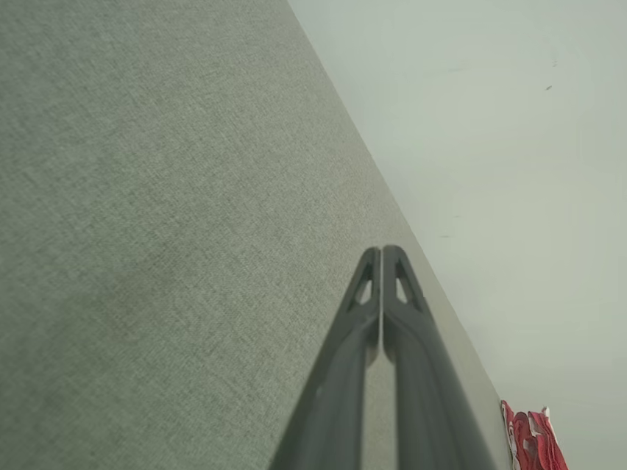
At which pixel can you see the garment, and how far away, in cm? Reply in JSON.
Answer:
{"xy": [539, 454], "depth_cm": 51.2}

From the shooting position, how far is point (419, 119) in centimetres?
57.8

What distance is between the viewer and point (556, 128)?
52.1cm

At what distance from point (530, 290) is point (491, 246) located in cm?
13.7

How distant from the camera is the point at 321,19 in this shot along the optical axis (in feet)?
1.802

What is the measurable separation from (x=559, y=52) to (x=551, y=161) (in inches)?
6.61

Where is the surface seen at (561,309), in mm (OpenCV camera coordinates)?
(520, 156, 662)

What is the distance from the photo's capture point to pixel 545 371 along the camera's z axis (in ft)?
2.441

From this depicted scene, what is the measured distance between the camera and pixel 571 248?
60.0 centimetres

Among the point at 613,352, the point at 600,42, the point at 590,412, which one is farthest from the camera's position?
the point at 590,412

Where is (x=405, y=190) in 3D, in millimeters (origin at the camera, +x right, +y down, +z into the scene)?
(169, -83, 640)

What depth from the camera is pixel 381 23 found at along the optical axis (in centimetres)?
52.9

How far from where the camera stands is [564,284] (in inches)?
25.01

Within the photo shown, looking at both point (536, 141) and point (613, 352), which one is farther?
point (613, 352)

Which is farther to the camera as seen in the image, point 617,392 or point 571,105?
point 617,392

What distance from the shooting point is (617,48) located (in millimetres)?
448

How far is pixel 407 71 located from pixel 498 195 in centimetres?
26.6

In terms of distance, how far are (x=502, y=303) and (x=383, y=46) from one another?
1.793ft
